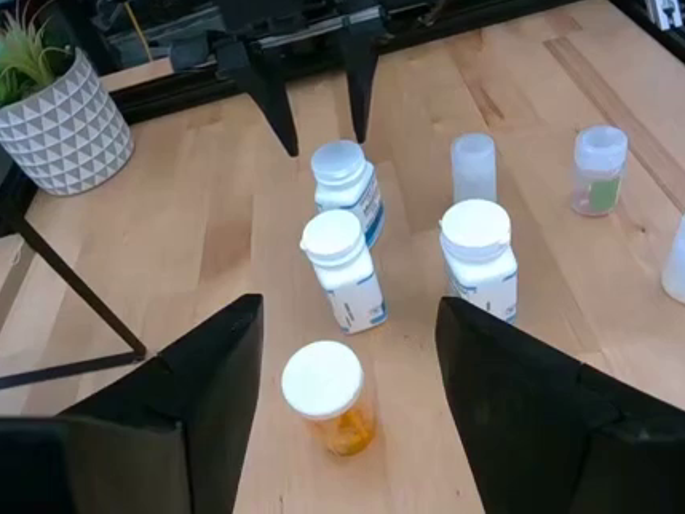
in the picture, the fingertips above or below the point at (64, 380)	above
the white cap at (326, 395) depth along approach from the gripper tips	14 centimetres
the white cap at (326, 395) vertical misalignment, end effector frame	down 12 centimetres
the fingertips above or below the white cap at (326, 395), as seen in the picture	above
